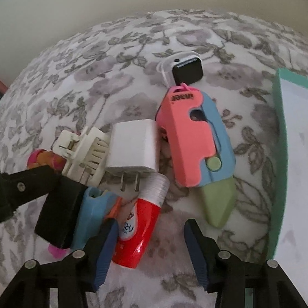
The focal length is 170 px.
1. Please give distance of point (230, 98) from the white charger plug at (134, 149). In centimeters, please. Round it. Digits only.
11
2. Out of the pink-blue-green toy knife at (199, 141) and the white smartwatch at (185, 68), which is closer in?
pink-blue-green toy knife
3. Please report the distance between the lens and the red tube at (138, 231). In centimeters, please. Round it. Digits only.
11
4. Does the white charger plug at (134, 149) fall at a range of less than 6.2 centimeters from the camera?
nope
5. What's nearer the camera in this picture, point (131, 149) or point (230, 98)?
point (131, 149)
